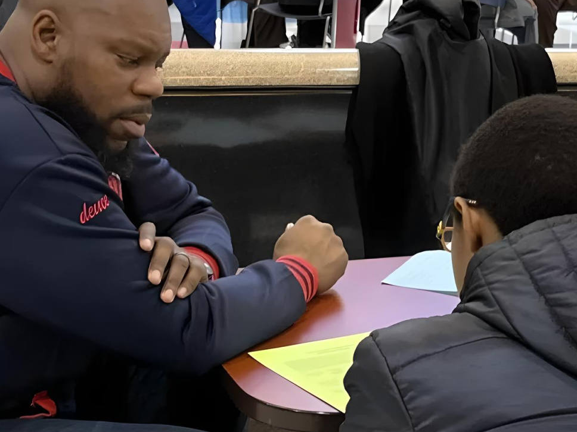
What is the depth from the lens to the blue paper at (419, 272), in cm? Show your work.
Edges: (382, 280), (457, 291)
Physical span parallel to the image plane ~ 13.5 cm
Span in pixels = sqrt((457 - 382)**2 + (291 - 280)**2) = 76 px
Focal length ~ 910 px
Distance from the camera = focal length * physical span / span in pixels = 910 * 13.5 / 76 = 161.6 cm
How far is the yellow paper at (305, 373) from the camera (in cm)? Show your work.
Edges: (248, 353), (353, 352)
Physical span parallel to the image plane ~ 15.0 cm
Span in pixels = sqrt((353 - 248)**2 + (353 - 352)**2) = 105 px
Distance from the camera = focal length * physical span / span in pixels = 910 * 15.0 / 105 = 130.0 cm
